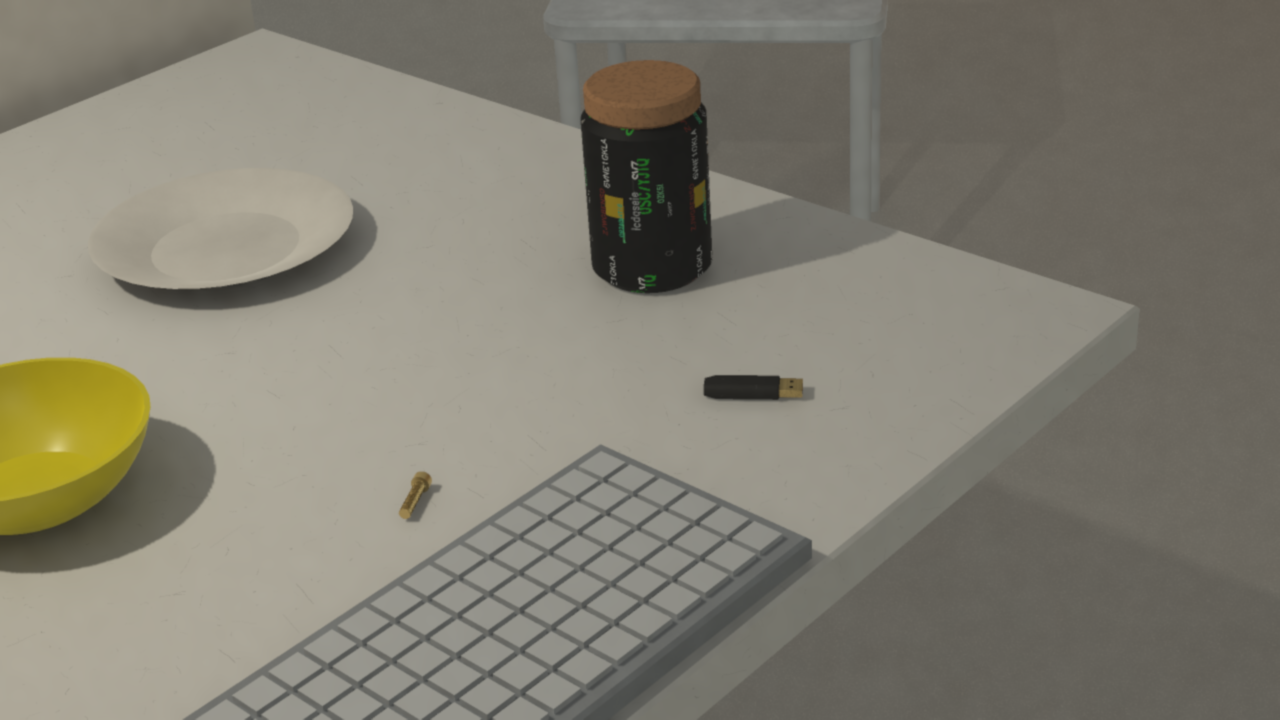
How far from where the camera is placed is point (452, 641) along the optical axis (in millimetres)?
819

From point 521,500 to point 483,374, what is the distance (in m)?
0.142

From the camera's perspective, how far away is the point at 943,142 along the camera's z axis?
10.393ft

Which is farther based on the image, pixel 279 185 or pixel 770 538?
pixel 279 185

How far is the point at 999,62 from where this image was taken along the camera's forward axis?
343.9cm

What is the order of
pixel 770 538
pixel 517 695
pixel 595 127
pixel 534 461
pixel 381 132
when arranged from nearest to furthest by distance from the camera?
pixel 517 695
pixel 770 538
pixel 534 461
pixel 595 127
pixel 381 132

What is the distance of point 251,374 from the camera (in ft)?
3.446

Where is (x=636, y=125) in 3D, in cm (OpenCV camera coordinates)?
(-0.2, -12.7, 104.6)

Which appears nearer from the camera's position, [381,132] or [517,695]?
[517,695]

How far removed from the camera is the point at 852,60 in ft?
8.022

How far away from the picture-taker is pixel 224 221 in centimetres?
120.3

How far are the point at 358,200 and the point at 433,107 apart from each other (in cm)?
14.6

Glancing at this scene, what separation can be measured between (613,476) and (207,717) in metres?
0.228

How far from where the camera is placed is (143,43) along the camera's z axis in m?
1.449

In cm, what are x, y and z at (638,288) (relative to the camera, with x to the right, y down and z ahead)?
(-0.1, -4.0, 109.6)

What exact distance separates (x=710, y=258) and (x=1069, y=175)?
2.040 m

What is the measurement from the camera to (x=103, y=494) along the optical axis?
36.41 inches
